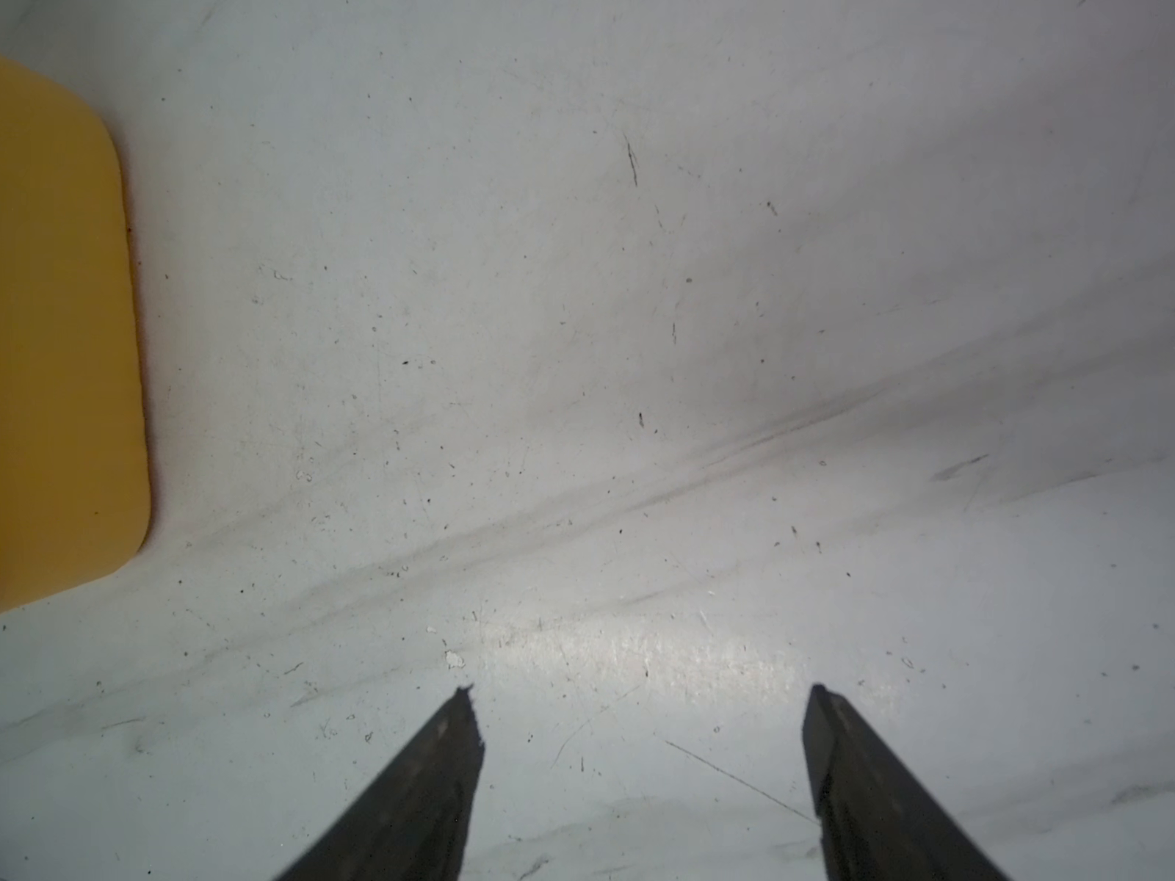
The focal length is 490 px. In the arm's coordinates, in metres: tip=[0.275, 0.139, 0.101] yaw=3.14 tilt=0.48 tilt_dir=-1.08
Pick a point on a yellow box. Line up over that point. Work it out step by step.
Yellow box: pixel (89, 497)
Going straight down, the gripper lands at: (707, 578)
Gap right in the image ~ -0.273 m
Gap up in the image ~ 0.020 m
Image right, in the arm's axes = (cos(yaw), sin(yaw)) = (cos(3.14), sin(3.14)) = (-1.000, 0.002)
Image up, in the arm's axes = (-sin(yaw), cos(yaw)) = (-0.002, -1.000)
Move = gap right * image right + gap up * image up = -0.273 * (-1.000, 0.002) + 0.020 * (-0.002, -1.000) = (0.273, -0.021) m
Target = tip + move = (0.275, 0.139) + (0.273, -0.021) = (0.548, 0.118) m
Distance to move = sqrt(0.273**2 + (-0.021)**2) = 0.274 m
Lined up before the move (within 0.02 m)? 0.274 >= 0.02, so no
